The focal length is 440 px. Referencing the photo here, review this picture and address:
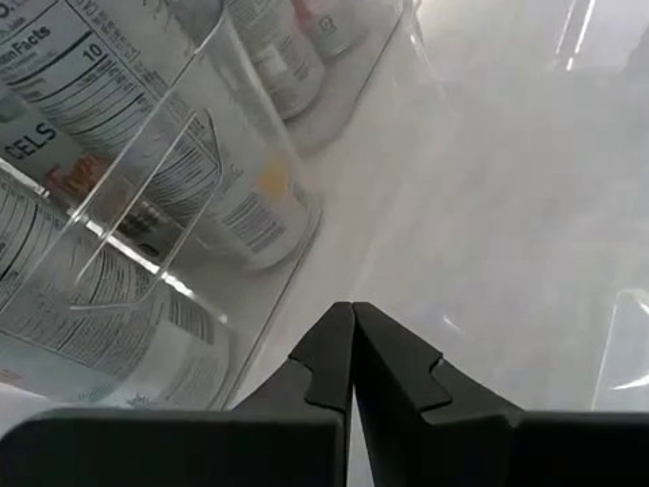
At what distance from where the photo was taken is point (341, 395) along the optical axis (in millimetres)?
62

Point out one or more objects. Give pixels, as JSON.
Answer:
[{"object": "clear tray wall", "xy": [173, 190]}]

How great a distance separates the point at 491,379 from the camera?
0.501ft

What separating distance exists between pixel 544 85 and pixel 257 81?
13.7 cm

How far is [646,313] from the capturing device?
14.3cm

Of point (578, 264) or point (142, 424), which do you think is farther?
point (578, 264)

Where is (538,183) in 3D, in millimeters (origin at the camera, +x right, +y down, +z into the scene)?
(90, -25, 186)

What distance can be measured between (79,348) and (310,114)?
0.20 meters

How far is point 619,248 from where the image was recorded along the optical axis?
15.8 centimetres

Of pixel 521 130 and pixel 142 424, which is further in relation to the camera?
pixel 521 130

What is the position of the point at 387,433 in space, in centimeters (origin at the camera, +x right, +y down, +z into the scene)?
(1.1, 3.2, 7.4)

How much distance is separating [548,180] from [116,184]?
16.6cm

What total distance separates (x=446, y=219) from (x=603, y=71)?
101 millimetres

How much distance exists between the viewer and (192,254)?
0.843ft

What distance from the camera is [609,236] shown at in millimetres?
162

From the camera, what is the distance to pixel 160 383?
0.539ft

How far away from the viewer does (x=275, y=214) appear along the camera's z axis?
198mm

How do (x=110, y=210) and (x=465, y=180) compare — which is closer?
(x=110, y=210)
